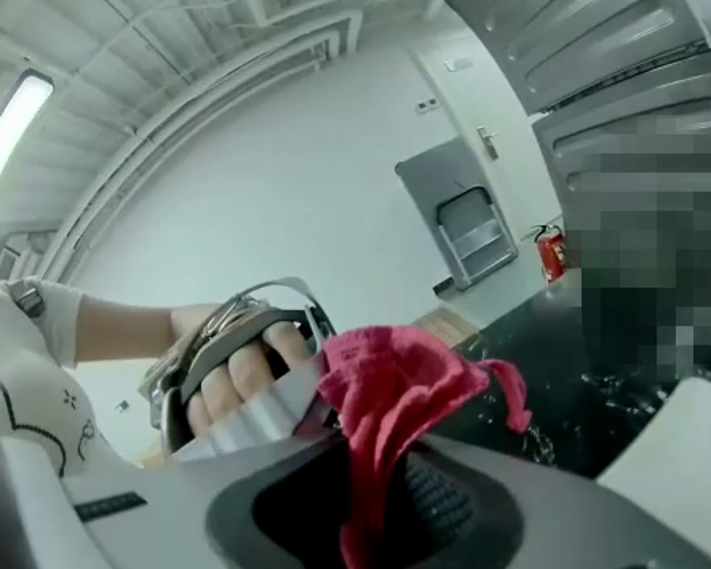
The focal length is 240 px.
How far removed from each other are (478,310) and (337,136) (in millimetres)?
1668

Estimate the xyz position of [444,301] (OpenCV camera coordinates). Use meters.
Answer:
(0.747, 0.133, 1.932)

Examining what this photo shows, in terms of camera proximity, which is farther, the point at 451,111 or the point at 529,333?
the point at 451,111

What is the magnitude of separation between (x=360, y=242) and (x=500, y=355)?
5.440 ft

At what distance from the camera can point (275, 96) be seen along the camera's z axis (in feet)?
5.51

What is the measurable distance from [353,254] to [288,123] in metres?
1.17

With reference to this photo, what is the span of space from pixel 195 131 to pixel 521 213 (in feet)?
9.29

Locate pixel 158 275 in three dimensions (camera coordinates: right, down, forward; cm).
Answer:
(-172.4, -11.4, 182.8)

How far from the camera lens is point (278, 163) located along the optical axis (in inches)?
69.79

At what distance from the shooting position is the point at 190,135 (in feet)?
5.11

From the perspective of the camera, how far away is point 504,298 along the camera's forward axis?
1.43 meters

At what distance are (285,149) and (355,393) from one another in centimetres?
206.9

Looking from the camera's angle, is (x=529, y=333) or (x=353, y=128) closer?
(x=529, y=333)

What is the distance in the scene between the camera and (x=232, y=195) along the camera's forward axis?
1.78m

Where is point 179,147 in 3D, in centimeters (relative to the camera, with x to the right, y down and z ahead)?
(-142.6, -113.3, 162.7)

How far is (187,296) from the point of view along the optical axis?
187.9 cm

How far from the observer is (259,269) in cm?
189.4

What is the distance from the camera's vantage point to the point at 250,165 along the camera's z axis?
175.6 centimetres

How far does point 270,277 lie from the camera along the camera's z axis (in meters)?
1.91

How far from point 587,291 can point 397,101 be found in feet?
6.88

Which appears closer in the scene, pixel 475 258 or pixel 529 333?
pixel 529 333
